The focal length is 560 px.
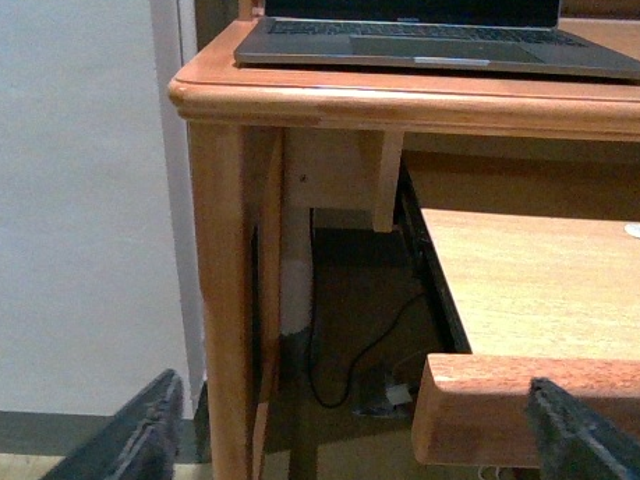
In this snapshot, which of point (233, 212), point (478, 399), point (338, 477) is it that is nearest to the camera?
point (478, 399)

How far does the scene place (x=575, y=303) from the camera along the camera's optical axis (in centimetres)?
28.6

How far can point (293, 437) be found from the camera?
3.326 ft

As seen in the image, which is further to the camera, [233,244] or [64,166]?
[64,166]

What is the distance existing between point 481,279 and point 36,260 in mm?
642

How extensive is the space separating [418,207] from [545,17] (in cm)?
30.6

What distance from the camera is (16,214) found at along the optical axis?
70.5cm

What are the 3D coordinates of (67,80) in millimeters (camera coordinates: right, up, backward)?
(-285, 180, -629)

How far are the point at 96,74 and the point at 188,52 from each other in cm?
11.8

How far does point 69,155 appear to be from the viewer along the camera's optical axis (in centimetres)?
67.1

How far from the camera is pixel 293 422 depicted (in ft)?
3.44

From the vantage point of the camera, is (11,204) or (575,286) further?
(11,204)

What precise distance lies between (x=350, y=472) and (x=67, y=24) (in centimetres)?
79.9

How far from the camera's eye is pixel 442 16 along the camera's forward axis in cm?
56.9

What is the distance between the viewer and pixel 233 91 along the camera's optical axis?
0.34m

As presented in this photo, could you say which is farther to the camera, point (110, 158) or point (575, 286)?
point (110, 158)

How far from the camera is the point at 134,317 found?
0.79m

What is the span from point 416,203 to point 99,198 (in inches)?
18.25

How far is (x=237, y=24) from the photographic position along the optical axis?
0.57 m

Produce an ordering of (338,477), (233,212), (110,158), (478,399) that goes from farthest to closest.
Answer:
(338,477)
(110,158)
(233,212)
(478,399)

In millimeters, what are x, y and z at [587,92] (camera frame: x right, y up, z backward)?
(169, 92, -361)

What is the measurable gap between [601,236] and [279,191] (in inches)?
22.41

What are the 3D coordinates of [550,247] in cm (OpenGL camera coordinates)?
(13.9, -0.5, -34.1)
